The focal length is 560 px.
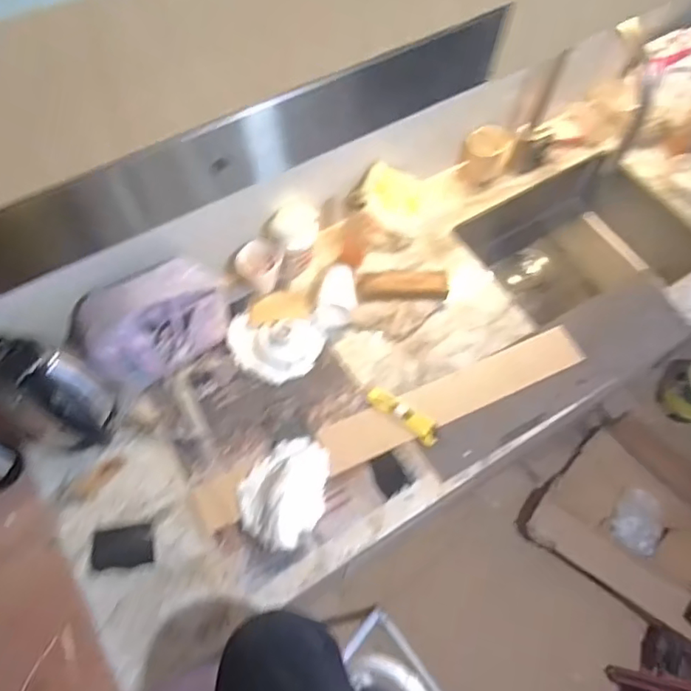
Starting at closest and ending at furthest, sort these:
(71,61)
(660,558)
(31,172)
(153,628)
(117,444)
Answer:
(71,61) → (31,172) → (153,628) → (117,444) → (660,558)

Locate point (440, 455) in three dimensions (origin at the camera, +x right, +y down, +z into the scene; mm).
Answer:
(164, 189, 971)

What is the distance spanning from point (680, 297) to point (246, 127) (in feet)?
3.612

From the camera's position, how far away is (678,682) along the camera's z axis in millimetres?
1264

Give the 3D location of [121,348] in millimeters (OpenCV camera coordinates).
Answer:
(-363, 5, 913)

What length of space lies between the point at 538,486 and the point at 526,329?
0.859 m

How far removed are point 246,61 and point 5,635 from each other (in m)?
0.872

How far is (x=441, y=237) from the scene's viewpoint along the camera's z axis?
3.862 feet

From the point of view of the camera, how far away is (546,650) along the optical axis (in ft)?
5.284

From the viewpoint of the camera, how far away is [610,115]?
1.341m

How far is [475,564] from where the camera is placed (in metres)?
1.744

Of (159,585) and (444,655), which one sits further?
(444,655)

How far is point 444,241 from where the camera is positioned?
1183mm

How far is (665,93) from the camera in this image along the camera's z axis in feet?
4.213

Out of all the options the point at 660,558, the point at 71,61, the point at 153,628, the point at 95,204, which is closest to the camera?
the point at 71,61

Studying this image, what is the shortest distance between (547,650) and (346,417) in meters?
1.123

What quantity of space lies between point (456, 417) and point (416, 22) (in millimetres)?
690

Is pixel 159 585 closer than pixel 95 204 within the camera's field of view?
No

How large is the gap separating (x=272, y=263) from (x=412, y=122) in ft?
1.321

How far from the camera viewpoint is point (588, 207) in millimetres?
1498

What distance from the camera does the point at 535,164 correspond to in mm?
1276

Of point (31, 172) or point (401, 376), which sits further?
point (401, 376)

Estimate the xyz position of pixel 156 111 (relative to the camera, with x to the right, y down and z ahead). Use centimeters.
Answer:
(-12.9, -16.0, 38.4)
